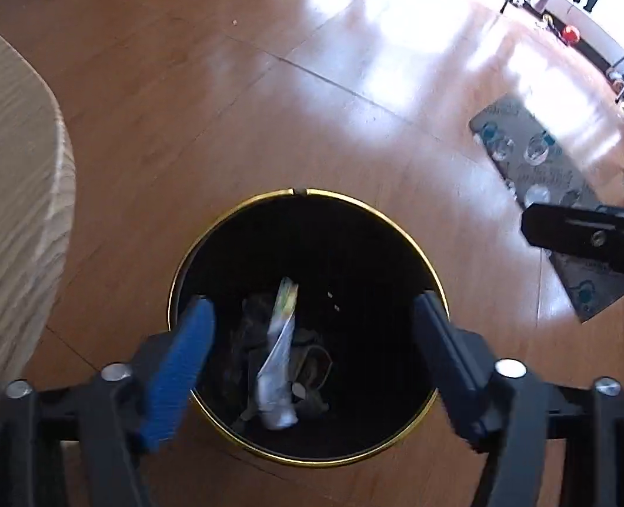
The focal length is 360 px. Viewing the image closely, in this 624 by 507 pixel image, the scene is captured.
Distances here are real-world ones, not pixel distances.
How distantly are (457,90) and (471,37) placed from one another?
1.836ft

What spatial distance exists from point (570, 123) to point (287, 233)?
4.774ft

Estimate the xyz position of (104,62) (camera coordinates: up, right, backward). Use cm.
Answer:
(44.6, -50.8, -67.9)

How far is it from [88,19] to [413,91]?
3.235 ft

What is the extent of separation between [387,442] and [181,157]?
57.3 cm

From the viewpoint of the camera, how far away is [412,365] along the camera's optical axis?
0.347m

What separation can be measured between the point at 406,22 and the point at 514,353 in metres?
1.193

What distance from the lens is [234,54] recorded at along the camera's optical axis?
79.1 cm

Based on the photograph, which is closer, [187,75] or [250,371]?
[250,371]

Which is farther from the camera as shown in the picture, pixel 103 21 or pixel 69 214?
pixel 103 21

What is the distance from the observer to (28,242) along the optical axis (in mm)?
77

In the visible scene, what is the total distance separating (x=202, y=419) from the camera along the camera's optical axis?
0.446 m

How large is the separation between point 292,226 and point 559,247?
0.282 m

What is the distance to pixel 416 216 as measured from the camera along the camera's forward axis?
2.290 feet

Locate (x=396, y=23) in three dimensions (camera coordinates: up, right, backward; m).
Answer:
(0.832, 0.315, -1.102)

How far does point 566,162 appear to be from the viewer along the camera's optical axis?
0.132m

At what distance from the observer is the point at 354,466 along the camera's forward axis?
0.467 m

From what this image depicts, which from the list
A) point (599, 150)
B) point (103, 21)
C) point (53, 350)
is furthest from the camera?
point (599, 150)

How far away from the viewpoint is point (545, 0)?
143.6 centimetres

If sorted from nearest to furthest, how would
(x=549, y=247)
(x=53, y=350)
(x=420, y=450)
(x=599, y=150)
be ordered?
(x=549, y=247) → (x=53, y=350) → (x=420, y=450) → (x=599, y=150)

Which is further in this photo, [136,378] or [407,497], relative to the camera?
[407,497]

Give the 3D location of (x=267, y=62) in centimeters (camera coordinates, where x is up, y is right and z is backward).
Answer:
(47.4, -11.1, -80.7)

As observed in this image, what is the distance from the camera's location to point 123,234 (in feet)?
1.735
